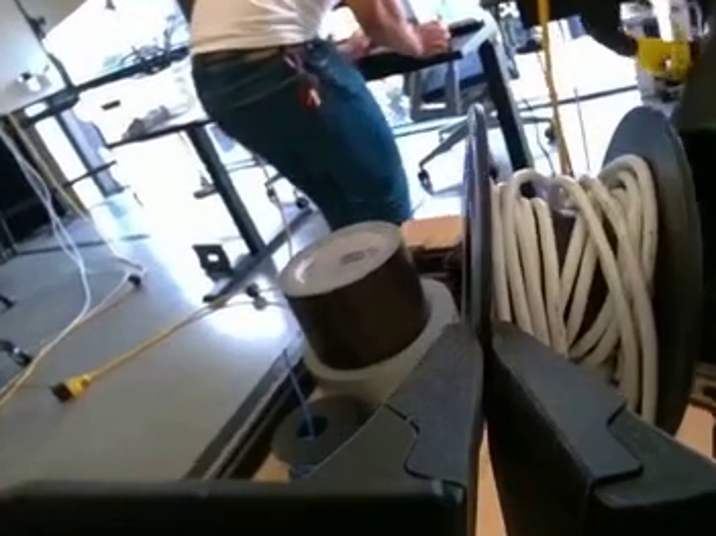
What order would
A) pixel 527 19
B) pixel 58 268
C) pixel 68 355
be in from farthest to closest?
pixel 58 268 → pixel 68 355 → pixel 527 19

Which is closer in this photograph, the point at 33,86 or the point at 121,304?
the point at 121,304

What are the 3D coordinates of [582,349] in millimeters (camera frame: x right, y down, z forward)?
(44, 16, 127)

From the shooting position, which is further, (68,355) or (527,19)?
(68,355)

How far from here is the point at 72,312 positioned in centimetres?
354.7

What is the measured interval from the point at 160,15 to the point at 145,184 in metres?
1.197

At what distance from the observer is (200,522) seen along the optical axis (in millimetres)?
36

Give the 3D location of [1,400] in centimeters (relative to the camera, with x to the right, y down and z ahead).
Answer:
(-152.4, 56.7, 295.0)

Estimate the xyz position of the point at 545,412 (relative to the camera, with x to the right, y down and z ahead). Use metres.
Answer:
(0.021, 0.016, 0.071)

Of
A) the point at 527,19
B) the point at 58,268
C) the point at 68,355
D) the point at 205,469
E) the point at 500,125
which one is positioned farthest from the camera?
the point at 58,268

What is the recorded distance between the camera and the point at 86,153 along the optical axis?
4776 mm

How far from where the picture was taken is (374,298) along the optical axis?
0.501 metres

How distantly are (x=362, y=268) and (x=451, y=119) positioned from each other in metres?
2.728

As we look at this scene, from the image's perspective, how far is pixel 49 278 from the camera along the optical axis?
4.209 meters

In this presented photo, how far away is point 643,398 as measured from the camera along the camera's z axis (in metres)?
0.124

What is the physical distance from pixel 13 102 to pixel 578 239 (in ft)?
14.482

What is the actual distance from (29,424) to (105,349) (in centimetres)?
45.5

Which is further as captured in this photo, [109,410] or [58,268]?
[58,268]

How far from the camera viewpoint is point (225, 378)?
2.386 metres

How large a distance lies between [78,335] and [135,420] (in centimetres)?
109.1

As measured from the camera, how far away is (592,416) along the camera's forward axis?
0.070 m

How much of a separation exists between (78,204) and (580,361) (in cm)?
522.0

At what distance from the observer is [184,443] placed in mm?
2123
